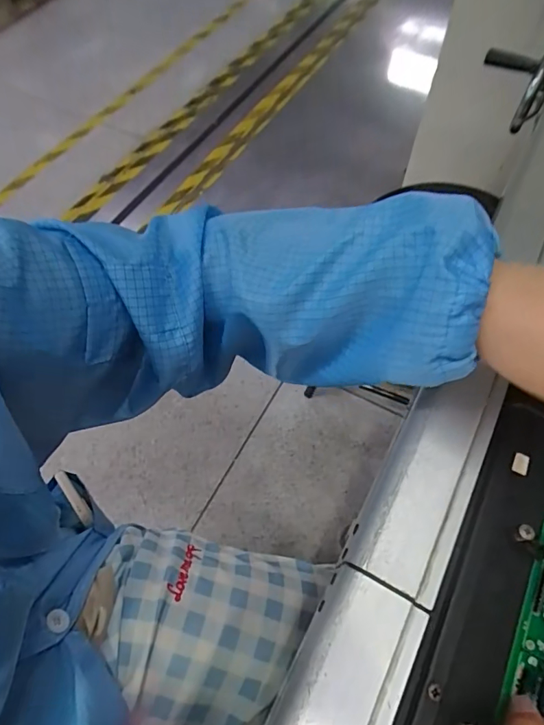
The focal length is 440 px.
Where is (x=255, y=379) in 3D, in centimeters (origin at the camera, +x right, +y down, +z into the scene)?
(-4.2, 4.4, 113.5)

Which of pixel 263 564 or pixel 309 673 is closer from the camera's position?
pixel 309 673

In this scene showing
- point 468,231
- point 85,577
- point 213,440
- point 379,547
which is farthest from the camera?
point 213,440

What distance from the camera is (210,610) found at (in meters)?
0.431

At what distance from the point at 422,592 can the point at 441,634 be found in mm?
20

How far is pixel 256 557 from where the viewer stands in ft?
1.703

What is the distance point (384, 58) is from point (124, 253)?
222.2cm

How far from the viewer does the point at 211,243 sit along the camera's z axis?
0.283 metres

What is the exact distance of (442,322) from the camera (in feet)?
0.689

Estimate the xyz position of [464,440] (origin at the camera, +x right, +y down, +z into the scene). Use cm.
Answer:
(11.6, 4.7, 26.8)

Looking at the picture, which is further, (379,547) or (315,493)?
(315,493)

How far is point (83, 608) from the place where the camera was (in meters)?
0.400

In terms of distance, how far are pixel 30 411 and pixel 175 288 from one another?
116 millimetres

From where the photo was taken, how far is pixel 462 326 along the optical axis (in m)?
0.210

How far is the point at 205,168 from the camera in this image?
1529 mm

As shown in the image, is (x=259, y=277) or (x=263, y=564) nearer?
(x=259, y=277)

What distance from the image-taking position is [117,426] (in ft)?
3.482

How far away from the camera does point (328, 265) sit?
24.9 centimetres

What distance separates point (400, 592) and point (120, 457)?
36.25 inches

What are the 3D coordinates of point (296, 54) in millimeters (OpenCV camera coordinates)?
(100, -1279, 1852)

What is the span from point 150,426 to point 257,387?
0.279 metres

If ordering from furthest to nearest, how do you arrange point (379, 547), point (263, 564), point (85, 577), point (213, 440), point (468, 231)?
point (213, 440)
point (263, 564)
point (85, 577)
point (379, 547)
point (468, 231)

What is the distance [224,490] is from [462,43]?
104.0cm
